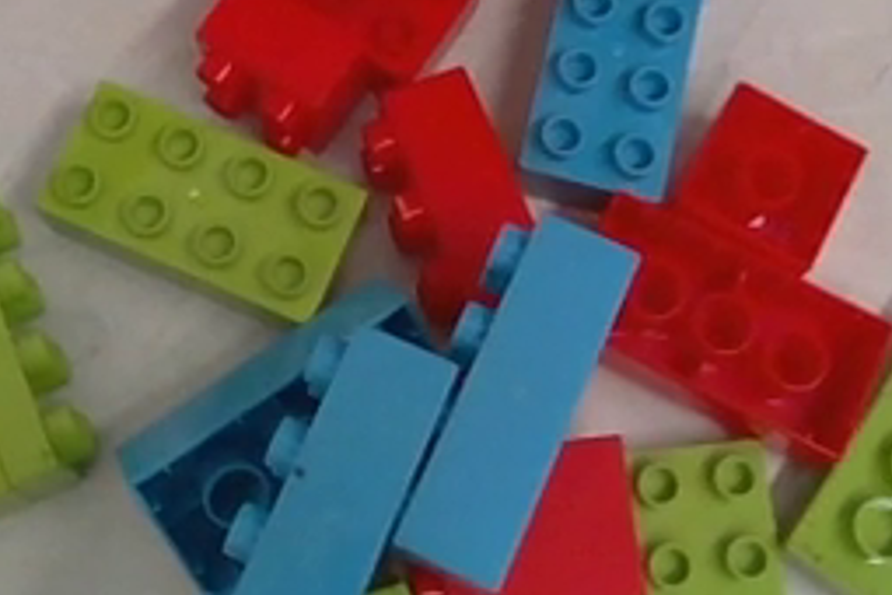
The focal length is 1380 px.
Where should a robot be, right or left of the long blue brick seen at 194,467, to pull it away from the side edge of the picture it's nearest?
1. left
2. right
2
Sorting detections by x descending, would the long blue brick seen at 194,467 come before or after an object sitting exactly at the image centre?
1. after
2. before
1
